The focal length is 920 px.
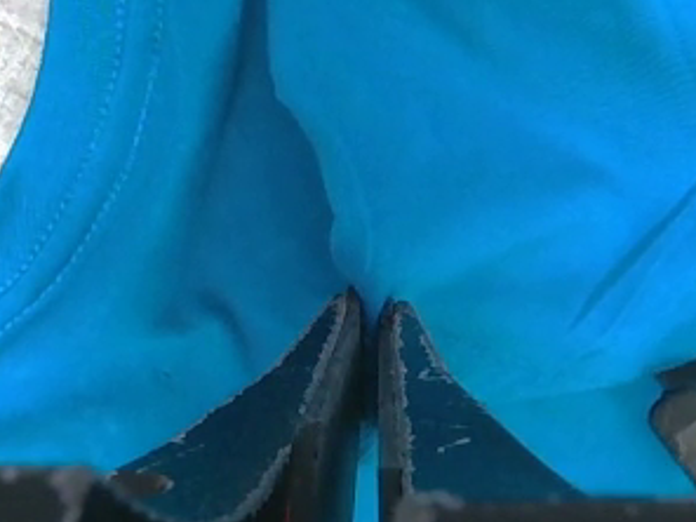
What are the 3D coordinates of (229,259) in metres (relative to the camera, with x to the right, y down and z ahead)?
(-0.026, 0.000, 0.207)

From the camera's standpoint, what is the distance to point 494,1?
192 millimetres

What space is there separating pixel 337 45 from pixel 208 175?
39 millimetres

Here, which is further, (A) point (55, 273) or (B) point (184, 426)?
(B) point (184, 426)

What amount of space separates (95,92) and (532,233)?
10.1 cm

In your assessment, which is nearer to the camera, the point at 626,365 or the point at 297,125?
the point at 297,125

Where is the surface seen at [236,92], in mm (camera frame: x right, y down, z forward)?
(-23, -35, 192)

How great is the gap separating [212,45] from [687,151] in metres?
0.12

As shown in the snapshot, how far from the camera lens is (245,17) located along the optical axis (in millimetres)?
185

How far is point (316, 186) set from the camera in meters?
0.20

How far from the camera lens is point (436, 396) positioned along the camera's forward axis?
0.10m

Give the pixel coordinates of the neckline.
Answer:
[367, 309]

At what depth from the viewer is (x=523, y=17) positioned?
0.19m

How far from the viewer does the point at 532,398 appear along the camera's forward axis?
23.9 centimetres

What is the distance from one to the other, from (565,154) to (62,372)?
122 millimetres

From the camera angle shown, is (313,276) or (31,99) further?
(313,276)

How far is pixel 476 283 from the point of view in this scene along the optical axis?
0.705 ft

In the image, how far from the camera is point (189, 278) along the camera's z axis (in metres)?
0.21
